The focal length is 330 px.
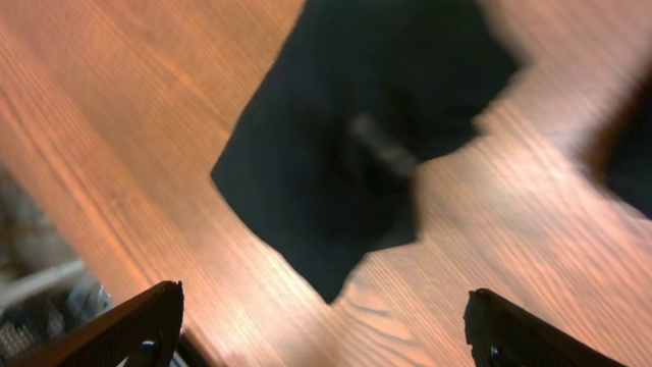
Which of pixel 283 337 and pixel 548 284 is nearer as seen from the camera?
pixel 548 284

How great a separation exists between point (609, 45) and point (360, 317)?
25.0 cm

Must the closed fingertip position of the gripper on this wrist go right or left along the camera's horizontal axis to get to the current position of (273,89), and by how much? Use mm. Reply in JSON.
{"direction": "left", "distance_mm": 38}

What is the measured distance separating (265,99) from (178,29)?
0.377 feet

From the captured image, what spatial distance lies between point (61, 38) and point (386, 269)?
389 millimetres

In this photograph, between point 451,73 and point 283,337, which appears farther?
point 283,337

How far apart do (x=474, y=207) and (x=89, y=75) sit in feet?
1.24

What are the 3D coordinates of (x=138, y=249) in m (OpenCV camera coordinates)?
(-0.205, 0.069, 0.355)

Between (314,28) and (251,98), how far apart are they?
0.08 metres

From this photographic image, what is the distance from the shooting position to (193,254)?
33.0 cm

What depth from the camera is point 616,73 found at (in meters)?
0.19

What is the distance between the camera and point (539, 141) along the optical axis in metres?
0.21

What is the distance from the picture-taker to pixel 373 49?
0.681 ft

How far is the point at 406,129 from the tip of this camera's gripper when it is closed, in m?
0.14

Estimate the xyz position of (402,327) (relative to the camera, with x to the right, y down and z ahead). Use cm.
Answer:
(6.0, 11.5, 26.5)

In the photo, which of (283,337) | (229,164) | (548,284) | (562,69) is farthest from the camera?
(283,337)

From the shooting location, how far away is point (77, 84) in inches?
13.27

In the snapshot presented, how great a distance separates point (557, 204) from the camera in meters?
0.21

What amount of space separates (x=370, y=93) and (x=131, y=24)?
241 mm

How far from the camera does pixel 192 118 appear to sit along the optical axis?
11.67 inches

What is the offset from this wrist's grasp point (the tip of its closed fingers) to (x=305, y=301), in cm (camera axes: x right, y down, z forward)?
(-1.9, 6.9, 19.8)

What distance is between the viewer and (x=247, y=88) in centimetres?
27.1

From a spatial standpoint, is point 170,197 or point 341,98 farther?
point 170,197

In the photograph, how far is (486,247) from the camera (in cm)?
23.1

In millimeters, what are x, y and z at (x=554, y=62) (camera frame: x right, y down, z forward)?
(136, -73, 196)

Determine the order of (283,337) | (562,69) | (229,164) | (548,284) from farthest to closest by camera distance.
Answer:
(283,337), (229,164), (548,284), (562,69)

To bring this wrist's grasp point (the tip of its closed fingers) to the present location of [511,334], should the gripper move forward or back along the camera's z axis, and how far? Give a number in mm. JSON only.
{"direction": "back", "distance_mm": 21}
